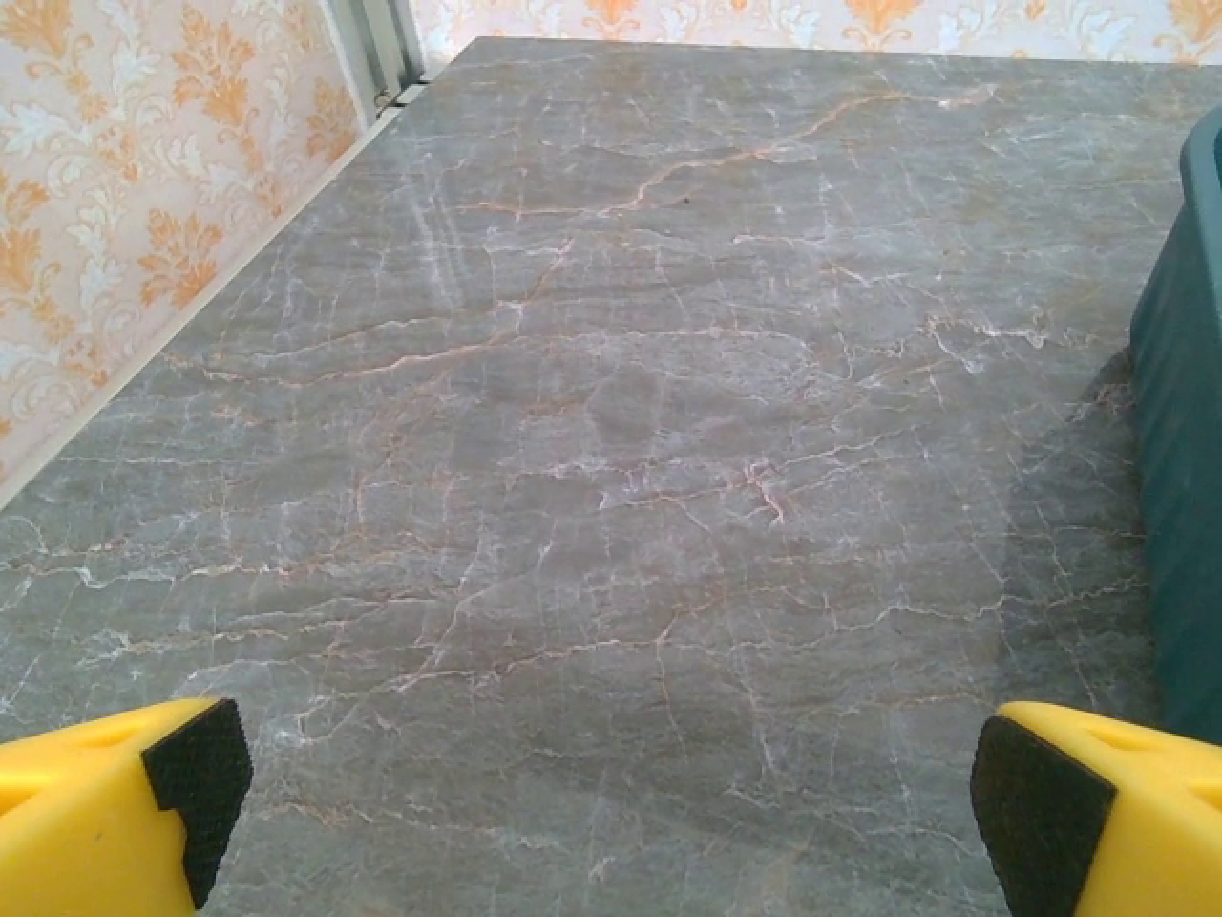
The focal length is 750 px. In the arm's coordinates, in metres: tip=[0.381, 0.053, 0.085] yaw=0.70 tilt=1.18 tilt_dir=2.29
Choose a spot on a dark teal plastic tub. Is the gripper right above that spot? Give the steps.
Dark teal plastic tub: at (1184, 438)
Where the gripper would land: (632, 883)
Gap right in the picture ≈ 0.125 m
Gap up in the picture ≈ 0.077 m
Picture right, in the arm's axes = (cos(yaw), sin(yaw)) = (cos(0.70), sin(0.70)) = (0.765, 0.644)
Picture up, in the arm's axes = (-sin(yaw), cos(yaw)) = (-0.644, 0.765)
Move = gap right × picture right + gap up × picture up = 0.125 × (0.765, 0.644) + 0.077 × (-0.644, 0.765) = (0.046, 0.139) m
Target = tip + move = (0.381, 0.053) + (0.046, 0.139) = (0.427, 0.192) m
Length of the move = √(0.046² + 0.139²) = 0.146 m
Lined up (within 0.02 m)? 0.146 ≥ 0.02, so no
